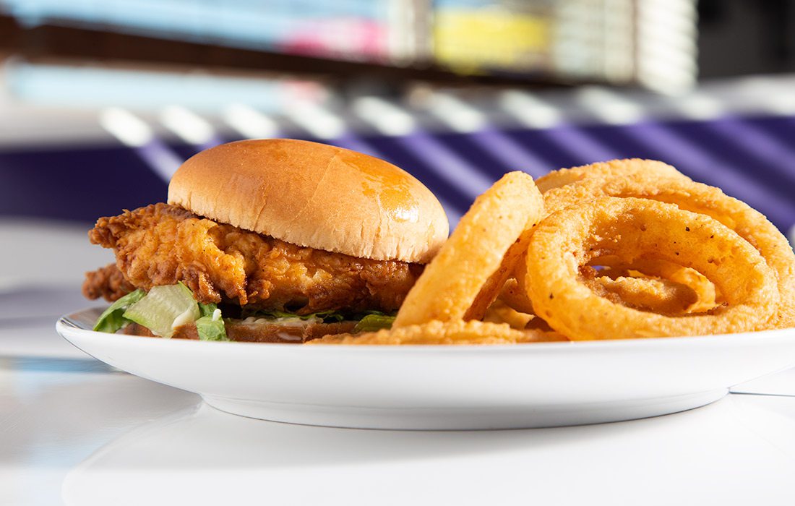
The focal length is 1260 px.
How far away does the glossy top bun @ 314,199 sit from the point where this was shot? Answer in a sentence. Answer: It's 488 millimeters away.
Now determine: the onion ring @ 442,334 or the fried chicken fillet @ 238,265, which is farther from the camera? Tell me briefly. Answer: The fried chicken fillet, I'd say.
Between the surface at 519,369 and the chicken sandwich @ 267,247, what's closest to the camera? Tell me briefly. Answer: The surface at 519,369, it seems.
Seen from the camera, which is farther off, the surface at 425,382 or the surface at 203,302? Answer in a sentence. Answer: It's the surface at 203,302.
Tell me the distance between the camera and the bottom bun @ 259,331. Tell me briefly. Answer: Approximately 504 millimeters.
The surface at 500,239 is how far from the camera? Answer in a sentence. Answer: That's 432 millimeters.
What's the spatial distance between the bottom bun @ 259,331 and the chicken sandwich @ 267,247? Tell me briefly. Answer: Around 34 millimeters.
